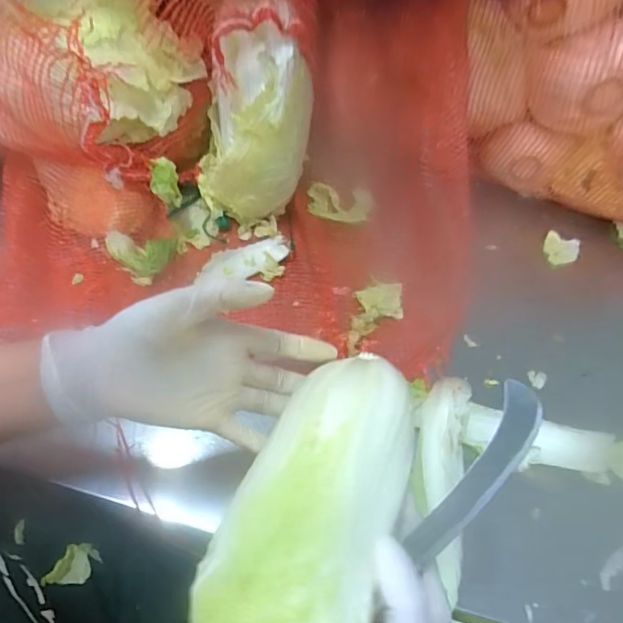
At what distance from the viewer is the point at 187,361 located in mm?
279

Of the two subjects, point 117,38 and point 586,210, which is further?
point 586,210

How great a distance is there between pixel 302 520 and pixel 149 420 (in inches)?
4.44

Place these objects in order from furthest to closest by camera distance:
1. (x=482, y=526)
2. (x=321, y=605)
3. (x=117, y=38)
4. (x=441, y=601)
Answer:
1. (x=117, y=38)
2. (x=482, y=526)
3. (x=441, y=601)
4. (x=321, y=605)

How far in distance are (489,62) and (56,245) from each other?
20.27 inches

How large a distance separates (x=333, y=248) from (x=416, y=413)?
206 mm

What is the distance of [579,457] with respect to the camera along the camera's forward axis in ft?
1.36

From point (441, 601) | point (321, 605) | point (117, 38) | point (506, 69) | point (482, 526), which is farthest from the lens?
point (506, 69)

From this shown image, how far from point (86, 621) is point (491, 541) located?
0.33 m

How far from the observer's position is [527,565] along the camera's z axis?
15.06 inches

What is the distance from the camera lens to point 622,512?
41.5 cm

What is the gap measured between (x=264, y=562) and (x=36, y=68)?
1.352 ft

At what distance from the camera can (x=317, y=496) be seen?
0.770 ft

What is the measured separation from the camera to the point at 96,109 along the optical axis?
0.42 meters

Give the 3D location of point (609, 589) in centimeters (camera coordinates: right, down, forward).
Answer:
(21.6, 21.0, 37.9)

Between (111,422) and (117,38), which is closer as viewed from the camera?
(111,422)

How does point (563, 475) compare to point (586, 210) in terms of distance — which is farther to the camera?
point (586, 210)

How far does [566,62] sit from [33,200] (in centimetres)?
56.0

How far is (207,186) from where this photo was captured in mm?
548

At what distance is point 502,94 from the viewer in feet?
2.01

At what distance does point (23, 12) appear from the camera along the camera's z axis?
1.176 feet

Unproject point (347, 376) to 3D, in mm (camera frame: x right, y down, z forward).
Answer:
(19, 43, 305)

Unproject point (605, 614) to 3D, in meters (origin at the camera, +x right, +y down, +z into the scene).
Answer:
(0.209, 0.224, 0.368)
